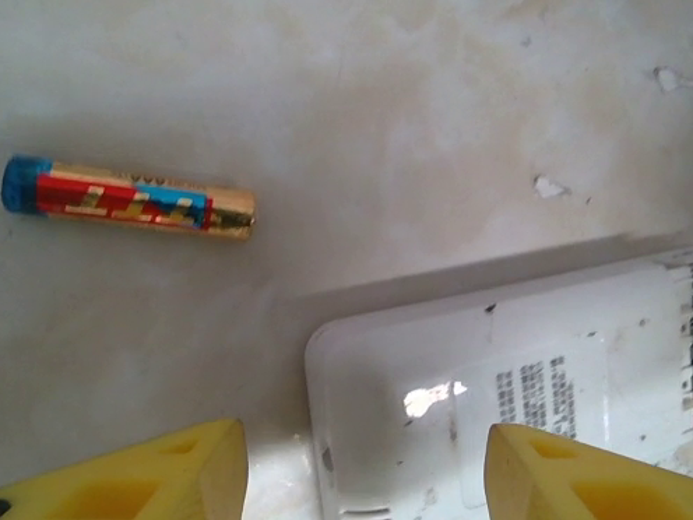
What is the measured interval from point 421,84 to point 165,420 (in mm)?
91

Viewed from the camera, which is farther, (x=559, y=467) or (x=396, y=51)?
(x=396, y=51)

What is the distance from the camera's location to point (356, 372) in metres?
0.111

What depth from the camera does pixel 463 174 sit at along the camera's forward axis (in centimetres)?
13.0

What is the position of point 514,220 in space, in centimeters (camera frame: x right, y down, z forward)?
(4.2, -1.0, 13.7)

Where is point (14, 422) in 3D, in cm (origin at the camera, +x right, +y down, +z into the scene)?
(-6.1, 3.0, 10.3)

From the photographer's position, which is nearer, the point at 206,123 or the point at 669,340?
the point at 206,123

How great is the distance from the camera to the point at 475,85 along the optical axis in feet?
0.423

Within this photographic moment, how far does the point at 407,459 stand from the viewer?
0.373ft

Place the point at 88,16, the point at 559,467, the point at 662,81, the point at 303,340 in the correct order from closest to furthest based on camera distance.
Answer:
the point at 559,467, the point at 88,16, the point at 303,340, the point at 662,81

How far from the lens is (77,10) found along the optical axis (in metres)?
0.100

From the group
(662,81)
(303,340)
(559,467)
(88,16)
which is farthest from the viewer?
(662,81)

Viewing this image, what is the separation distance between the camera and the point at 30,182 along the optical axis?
0.302 ft

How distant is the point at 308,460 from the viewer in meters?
0.124

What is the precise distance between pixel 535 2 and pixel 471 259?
6.6 cm

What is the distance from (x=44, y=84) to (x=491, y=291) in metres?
0.101

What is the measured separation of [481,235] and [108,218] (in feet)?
0.273

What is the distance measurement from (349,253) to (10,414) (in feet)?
0.237

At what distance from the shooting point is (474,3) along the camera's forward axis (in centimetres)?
12.7

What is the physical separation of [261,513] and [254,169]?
7.4 cm

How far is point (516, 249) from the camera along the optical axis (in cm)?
13.8

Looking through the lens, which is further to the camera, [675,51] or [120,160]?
[675,51]

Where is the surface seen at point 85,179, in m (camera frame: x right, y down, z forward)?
(-0.045, -0.014, 0.095)
